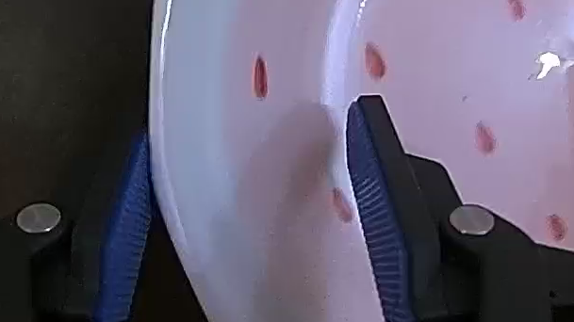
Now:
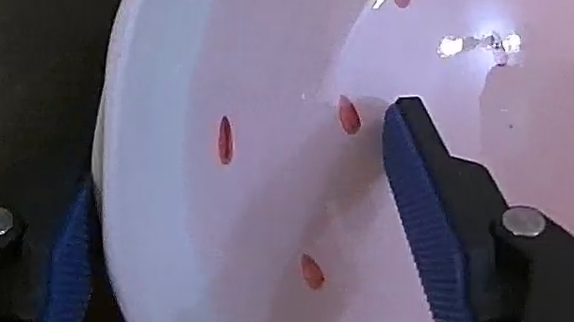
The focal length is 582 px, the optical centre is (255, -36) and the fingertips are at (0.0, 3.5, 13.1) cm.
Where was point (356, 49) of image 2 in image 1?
[378, 2]
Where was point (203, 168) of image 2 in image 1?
[240, 103]
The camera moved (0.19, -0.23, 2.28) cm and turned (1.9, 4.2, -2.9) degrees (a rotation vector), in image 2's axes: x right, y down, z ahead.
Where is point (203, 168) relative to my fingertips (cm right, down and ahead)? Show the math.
Match in image 1: (240, 103)
Lens distortion: too large to triangulate
Depth ≈ 9.8 cm
Right of the camera = (x − centre x) × depth ÷ focal length = (203 − 255) × 9.8 ÷ 582 = -0.9 cm
Down from the camera = (y − centre y) × depth ÷ focal length = (168 − (-36)) × 9.8 ÷ 582 = 3.4 cm
Offset = (right, down, depth) − fingertips = (-0.9, 3.4, 9.8) − (0.0, 3.5, 13.1) = (-0.9, -0.1, -3.3) cm
Between the fingers? maybe
